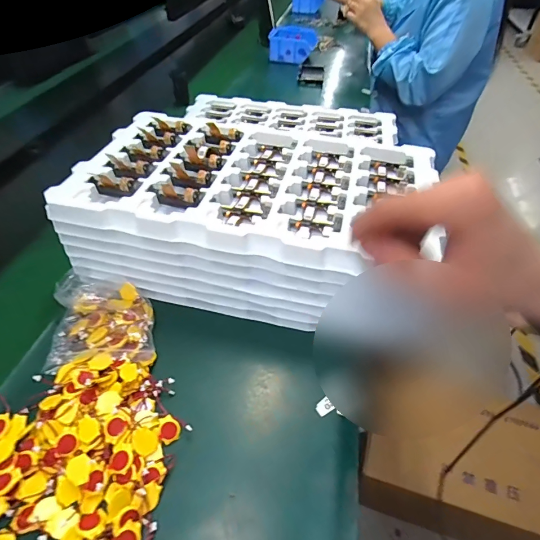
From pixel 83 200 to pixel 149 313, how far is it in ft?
0.472

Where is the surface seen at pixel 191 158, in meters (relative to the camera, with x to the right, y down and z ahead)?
(-0.098, -0.140, 0.454)

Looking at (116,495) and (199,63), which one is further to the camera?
(199,63)

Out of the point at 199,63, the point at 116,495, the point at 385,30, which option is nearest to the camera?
the point at 116,495

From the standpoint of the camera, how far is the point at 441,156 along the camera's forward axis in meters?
1.081

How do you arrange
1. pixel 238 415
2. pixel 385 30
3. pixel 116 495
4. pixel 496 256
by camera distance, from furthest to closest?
pixel 385 30
pixel 238 415
pixel 116 495
pixel 496 256

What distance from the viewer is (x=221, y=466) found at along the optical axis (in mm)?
334

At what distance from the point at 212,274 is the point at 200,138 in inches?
8.30

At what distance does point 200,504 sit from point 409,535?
864mm

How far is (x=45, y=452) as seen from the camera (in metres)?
0.322

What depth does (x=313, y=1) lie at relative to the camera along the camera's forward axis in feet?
5.019

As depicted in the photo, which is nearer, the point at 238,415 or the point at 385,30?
the point at 238,415

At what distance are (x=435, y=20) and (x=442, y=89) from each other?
165 mm

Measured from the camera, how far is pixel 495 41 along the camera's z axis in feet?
3.049

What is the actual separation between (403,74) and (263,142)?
605 millimetres

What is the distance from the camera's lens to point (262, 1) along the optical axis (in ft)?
3.551

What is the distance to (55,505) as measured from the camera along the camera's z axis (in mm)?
298

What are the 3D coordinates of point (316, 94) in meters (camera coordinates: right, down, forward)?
(0.126, -0.475, 0.984)

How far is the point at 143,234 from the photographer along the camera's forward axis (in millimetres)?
385

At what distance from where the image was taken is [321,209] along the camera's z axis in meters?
0.415

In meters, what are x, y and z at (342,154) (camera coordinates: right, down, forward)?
(0.097, -0.153, 0.484)

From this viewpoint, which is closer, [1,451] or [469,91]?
[1,451]

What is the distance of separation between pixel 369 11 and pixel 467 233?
3.254ft
